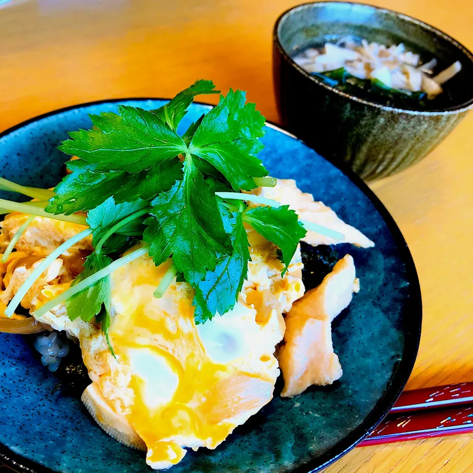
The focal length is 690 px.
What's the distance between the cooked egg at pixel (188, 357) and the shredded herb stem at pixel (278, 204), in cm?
6.7
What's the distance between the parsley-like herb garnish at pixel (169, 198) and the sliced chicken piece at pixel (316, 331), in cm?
7.9
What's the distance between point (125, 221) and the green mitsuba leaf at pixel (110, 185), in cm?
1.4
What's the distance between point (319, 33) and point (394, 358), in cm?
19.2
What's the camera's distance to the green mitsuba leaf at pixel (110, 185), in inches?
9.3
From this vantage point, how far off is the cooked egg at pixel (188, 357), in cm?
24.2
